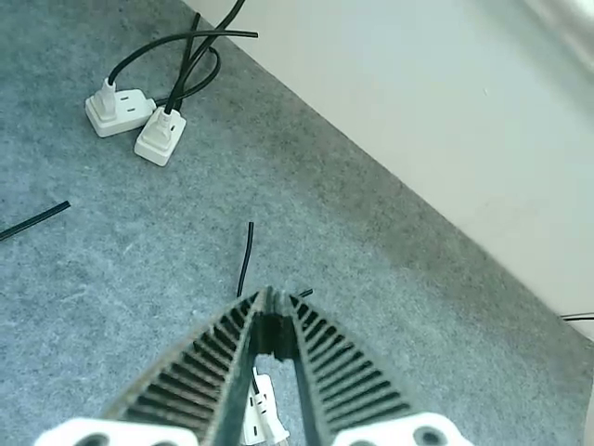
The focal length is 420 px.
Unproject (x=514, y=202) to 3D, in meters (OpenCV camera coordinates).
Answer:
(0.216, -0.022, 0.442)

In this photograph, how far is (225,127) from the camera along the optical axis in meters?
0.432

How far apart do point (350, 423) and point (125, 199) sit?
33.2cm

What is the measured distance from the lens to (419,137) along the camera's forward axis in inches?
17.41

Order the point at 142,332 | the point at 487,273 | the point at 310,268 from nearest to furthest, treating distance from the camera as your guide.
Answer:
the point at 142,332 < the point at 310,268 < the point at 487,273

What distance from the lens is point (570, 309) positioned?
1.683 feet

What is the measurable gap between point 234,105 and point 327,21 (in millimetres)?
126

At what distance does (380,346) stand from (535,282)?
227mm

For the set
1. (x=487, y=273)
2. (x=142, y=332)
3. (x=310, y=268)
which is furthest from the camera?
(x=487, y=273)

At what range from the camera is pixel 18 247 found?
314mm

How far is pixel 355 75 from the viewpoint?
0.427 meters

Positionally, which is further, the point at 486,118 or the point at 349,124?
the point at 349,124

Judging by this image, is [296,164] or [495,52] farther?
[296,164]

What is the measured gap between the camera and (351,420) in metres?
0.083

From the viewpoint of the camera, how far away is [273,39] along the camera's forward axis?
444mm

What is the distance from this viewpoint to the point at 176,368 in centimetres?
9.4

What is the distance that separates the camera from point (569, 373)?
52.4 centimetres

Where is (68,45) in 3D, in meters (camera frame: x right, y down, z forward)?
(-0.224, -0.166, 0.391)

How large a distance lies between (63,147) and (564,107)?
0.423 m

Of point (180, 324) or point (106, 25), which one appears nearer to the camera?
point (180, 324)

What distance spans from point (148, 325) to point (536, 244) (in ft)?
1.336

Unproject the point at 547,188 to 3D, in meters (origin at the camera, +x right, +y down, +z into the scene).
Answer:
(0.233, -0.035, 0.413)
